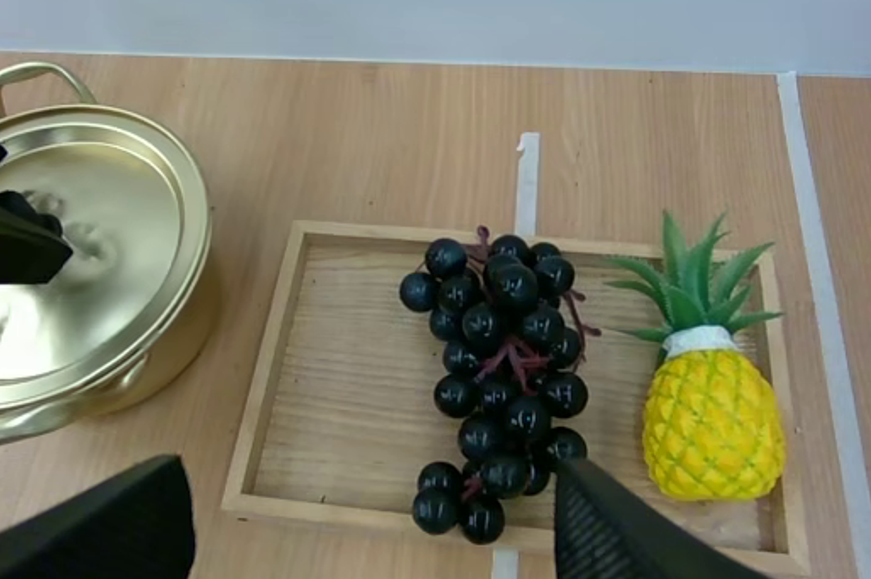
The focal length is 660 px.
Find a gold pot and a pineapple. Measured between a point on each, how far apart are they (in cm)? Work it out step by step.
Gold pot: pixel (33, 359), depth ≈ 29.3 cm
Pineapple: pixel (710, 432), depth ≈ 26.6 cm
Gap across the image ≈ 29.3 cm
Depth gap = 29.3 − 26.6 = 2.7 cm
Total distance = √(gap across the image² + depth gap²) = √(29.3² + 2.7²) = 29.4 cm
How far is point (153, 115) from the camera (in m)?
0.448
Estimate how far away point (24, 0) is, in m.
0.439
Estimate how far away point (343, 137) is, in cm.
42.9
